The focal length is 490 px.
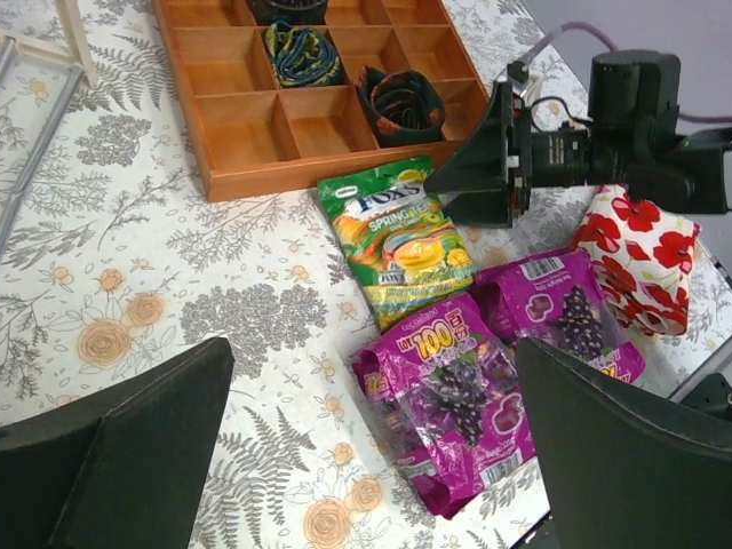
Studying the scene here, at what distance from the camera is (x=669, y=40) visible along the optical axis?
681mm

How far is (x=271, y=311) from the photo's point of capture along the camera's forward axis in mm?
460

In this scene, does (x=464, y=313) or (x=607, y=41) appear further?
(x=607, y=41)

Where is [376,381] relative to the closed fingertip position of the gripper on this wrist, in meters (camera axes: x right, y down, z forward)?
(0.006, 0.071, 0.271)

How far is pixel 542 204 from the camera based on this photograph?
61.9 centimetres

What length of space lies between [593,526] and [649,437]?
31 mm

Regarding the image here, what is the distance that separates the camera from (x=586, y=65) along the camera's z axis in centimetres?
75.1

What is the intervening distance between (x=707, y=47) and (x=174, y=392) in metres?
0.81

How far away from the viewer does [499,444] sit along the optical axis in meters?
0.42

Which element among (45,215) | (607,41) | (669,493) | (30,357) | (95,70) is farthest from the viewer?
(607,41)

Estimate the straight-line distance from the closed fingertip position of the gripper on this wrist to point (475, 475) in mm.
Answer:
306

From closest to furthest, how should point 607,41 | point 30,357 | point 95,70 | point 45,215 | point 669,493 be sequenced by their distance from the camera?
point 669,493, point 30,357, point 45,215, point 95,70, point 607,41

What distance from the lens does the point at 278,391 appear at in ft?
1.43

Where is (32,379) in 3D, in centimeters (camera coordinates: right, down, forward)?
(-25.7, 8.1, 38.3)

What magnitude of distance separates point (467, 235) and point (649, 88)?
23.0 cm

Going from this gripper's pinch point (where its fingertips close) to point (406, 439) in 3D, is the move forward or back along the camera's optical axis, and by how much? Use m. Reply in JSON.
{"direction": "forward", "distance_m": 0.258}

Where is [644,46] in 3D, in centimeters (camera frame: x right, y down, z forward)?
(41.3, -33.8, 71.0)

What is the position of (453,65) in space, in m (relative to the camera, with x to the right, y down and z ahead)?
(0.112, -0.265, 0.623)

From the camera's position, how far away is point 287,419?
429 millimetres

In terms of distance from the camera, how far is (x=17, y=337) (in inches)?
15.39

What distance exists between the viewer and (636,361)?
0.48 m

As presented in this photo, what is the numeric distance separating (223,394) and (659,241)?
61.0 centimetres

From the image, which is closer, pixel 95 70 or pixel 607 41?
pixel 95 70

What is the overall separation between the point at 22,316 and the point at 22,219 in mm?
87

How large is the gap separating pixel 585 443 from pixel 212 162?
1.366 feet

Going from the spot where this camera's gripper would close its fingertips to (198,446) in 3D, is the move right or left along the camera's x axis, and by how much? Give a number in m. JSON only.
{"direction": "left", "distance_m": 0.044}

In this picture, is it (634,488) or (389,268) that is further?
(389,268)
